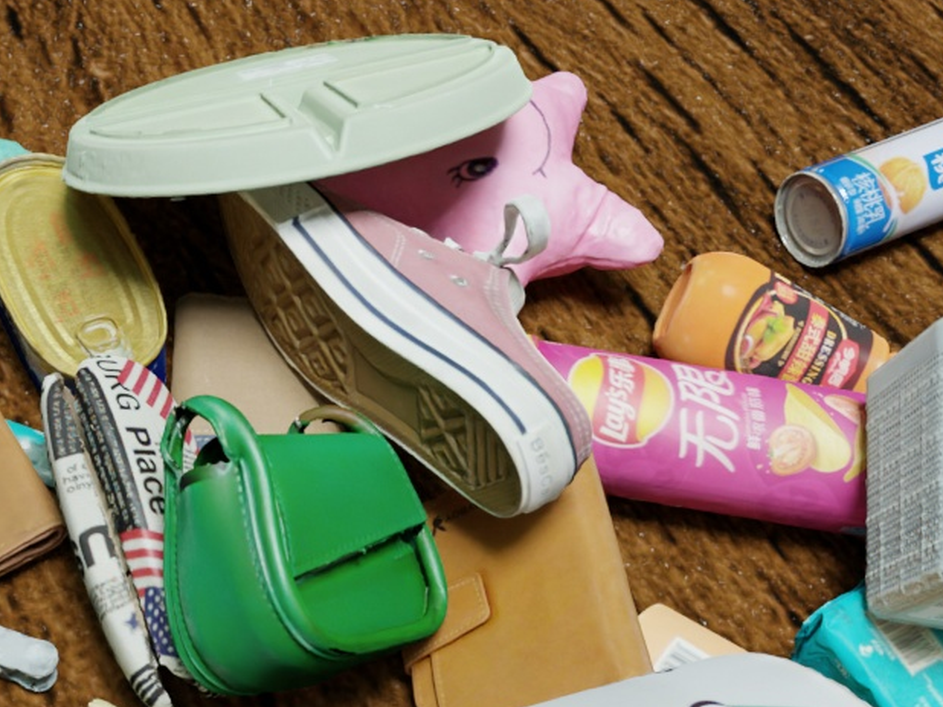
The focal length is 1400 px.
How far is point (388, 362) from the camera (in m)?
0.588
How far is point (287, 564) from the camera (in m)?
0.548
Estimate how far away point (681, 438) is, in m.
0.629
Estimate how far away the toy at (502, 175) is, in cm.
72.8
